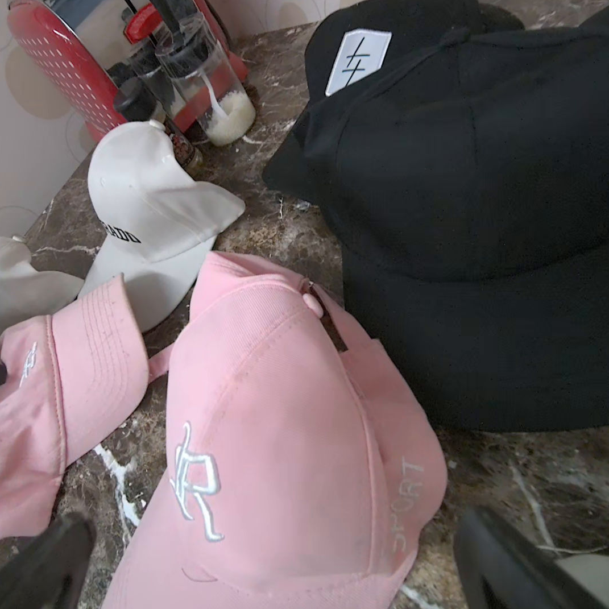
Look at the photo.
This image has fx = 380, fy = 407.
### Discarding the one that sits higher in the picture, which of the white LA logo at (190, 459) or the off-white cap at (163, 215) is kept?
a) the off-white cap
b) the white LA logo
b) the white LA logo

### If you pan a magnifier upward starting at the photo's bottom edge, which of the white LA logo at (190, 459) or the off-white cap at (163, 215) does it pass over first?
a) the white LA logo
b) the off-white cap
a) the white LA logo

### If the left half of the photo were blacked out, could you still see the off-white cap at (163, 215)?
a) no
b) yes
a) no

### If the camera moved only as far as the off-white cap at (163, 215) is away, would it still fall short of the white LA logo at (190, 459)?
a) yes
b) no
b) no

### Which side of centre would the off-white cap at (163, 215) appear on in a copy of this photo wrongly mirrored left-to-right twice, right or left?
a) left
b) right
a) left

